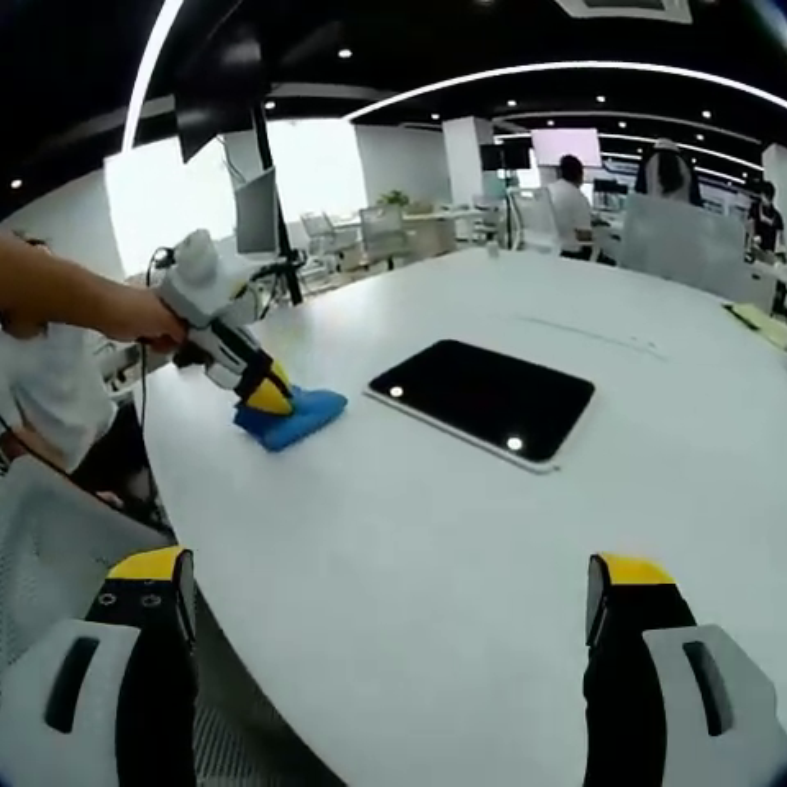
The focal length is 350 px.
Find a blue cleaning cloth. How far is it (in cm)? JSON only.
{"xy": [315, 409], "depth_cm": 36.0}
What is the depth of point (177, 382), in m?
0.553
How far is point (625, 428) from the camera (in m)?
0.273
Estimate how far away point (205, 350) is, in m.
0.282
